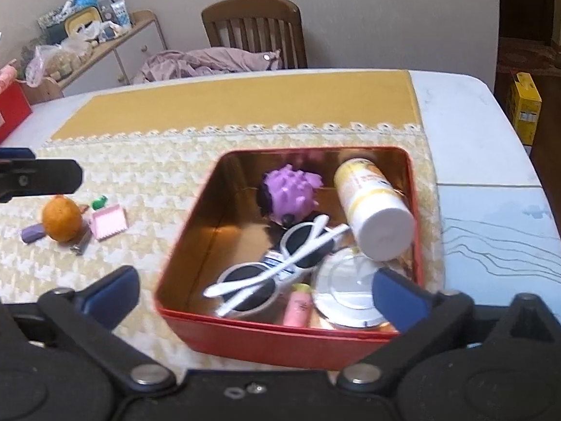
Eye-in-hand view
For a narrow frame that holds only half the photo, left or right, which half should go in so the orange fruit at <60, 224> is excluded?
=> right
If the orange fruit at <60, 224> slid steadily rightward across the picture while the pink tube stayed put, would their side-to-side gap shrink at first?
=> yes
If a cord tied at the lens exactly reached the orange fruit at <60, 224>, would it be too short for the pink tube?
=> no
